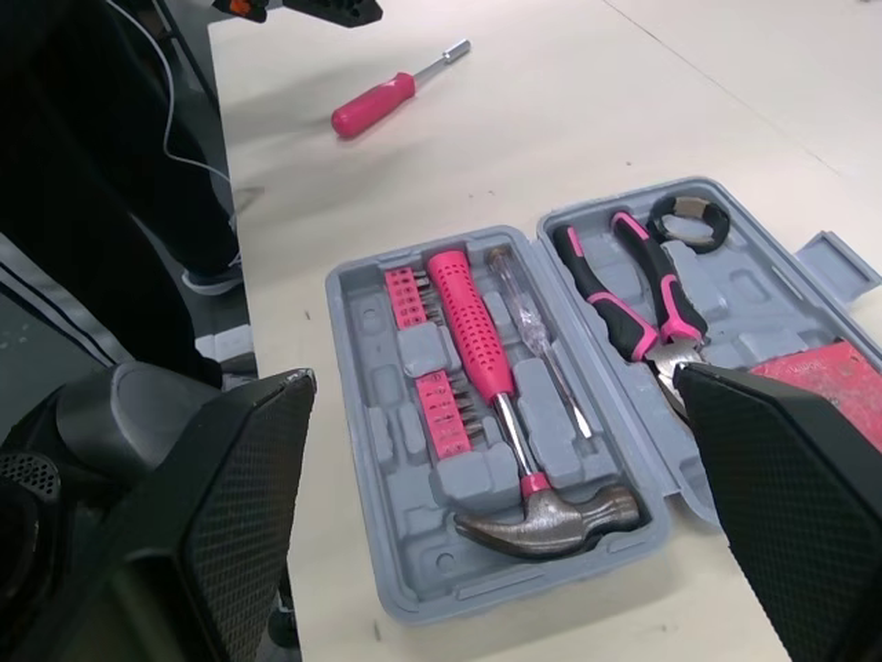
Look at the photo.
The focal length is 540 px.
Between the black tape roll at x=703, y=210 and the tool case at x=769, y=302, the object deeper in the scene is the black tape roll.
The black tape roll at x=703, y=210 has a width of 4.5cm.
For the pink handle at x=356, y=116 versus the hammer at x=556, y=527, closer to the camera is the hammer.
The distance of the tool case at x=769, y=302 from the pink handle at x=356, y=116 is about 32.5cm.
